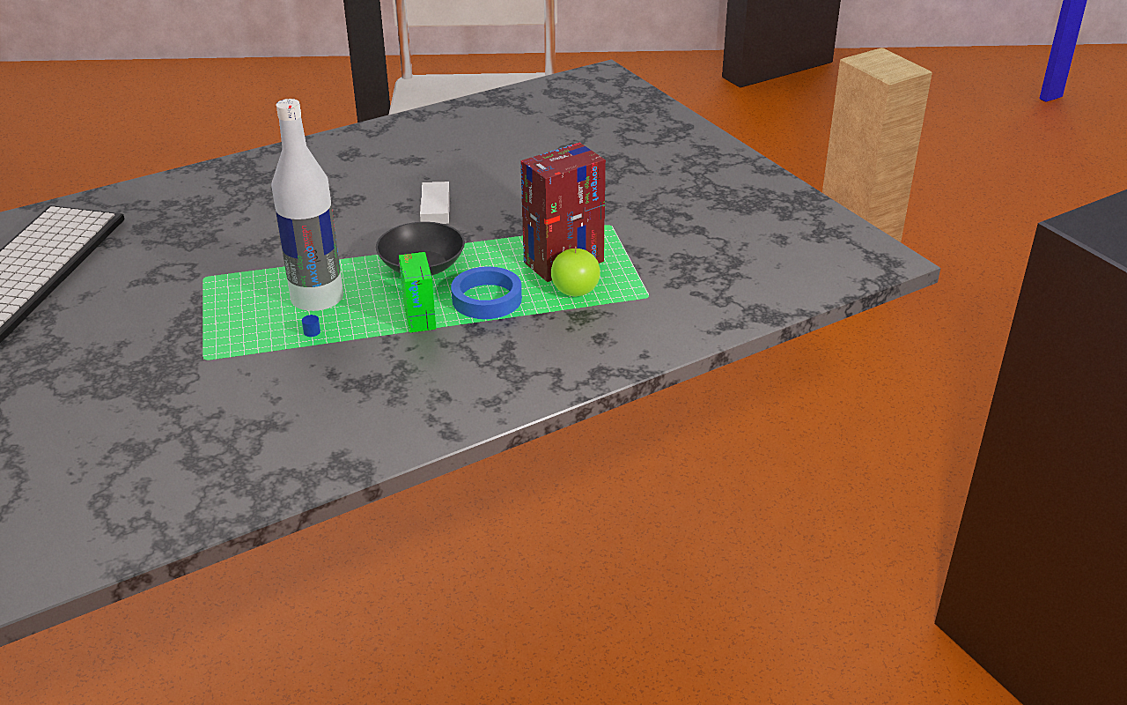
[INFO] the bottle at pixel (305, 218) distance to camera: 5 ft.
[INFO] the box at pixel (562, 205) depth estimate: 6 ft.
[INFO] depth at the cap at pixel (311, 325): 5 ft.
